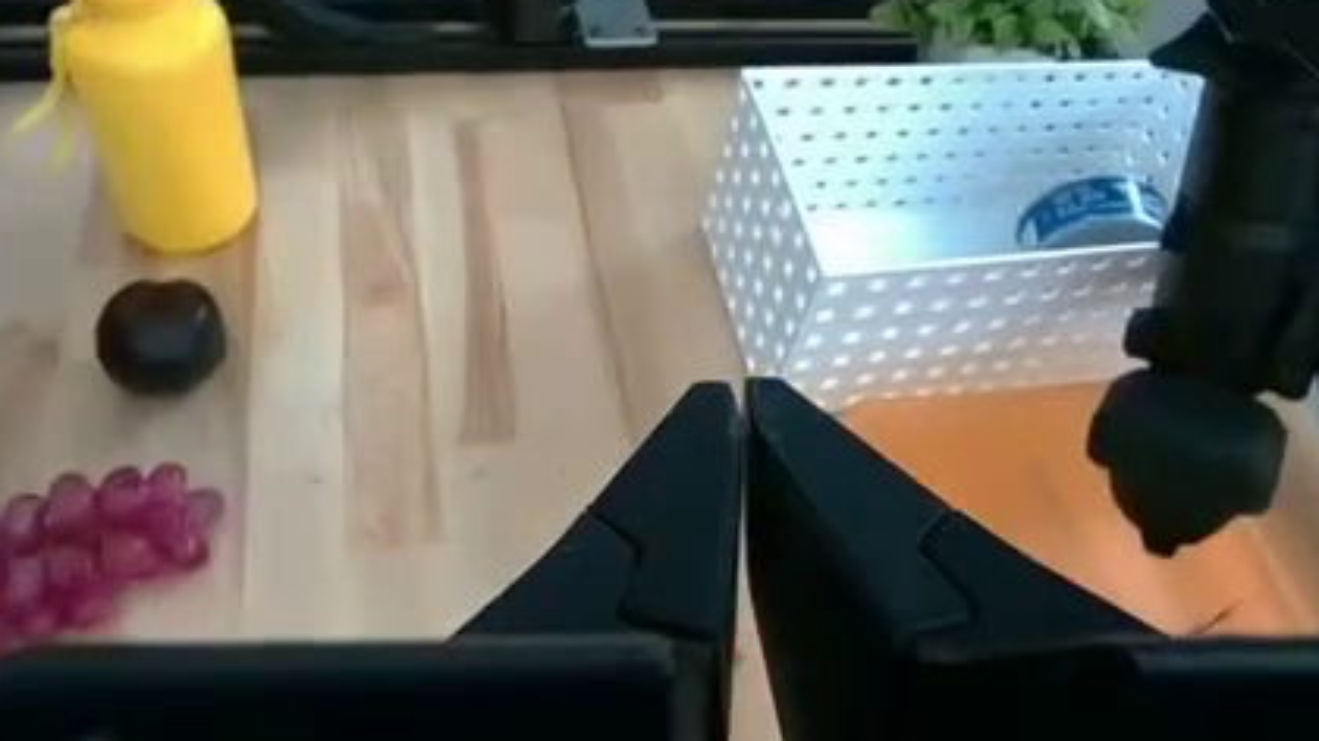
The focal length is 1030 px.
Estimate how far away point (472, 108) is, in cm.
66.4
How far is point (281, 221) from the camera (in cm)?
57.8
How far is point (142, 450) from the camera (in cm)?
47.6
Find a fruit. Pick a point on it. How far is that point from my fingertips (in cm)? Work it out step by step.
Where the fingertips would meet: at (760, 438), depth ≈ 10.9 cm
Fruit: at (161, 337), depth ≈ 46.8 cm
Forward = object depth - fingertip depth = 46.8 - 10.9 = 35.9 cm
Right of the fingertips ≈ -24.0 cm
Down from the fingertips ≈ 1.5 cm
Straight-line distance = sqrt(forward^2 + right^2 + down^2) = sqrt(35.9^2 + (-24.0)^2 + 1.5^2) = 43.2 cm
